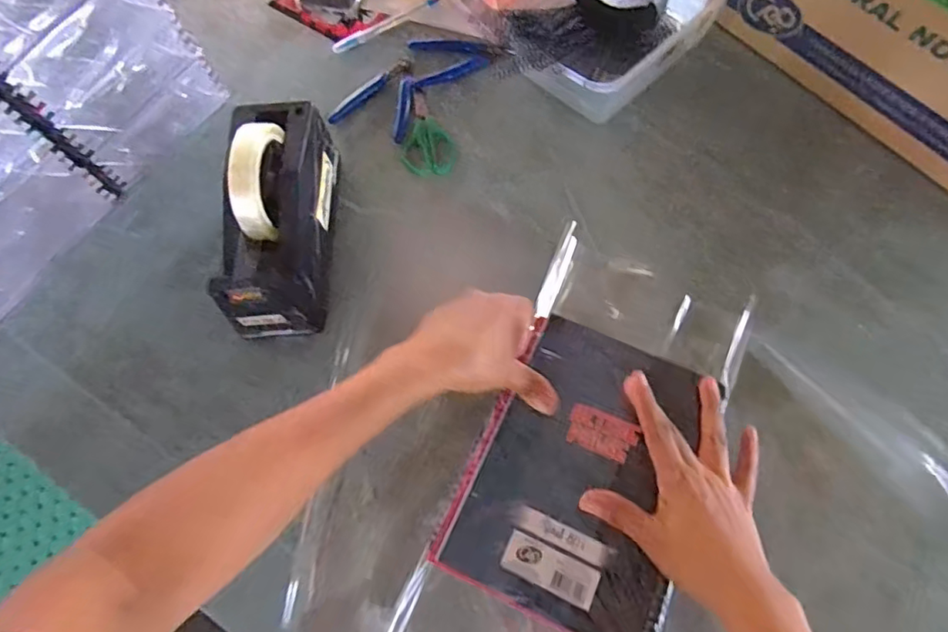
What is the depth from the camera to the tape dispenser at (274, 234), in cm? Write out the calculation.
Edges: (284, 103), (265, 338)
Real size across the view ≈ 20.9 cm
Size in pixels = √((284 - 265)² + (338 - 103)²) = 236 px
Focal length ≈ 580 px
Distance from the camera = focal length · real size / size in pixels = 580 · 20.9 / 236 = 51.4 cm
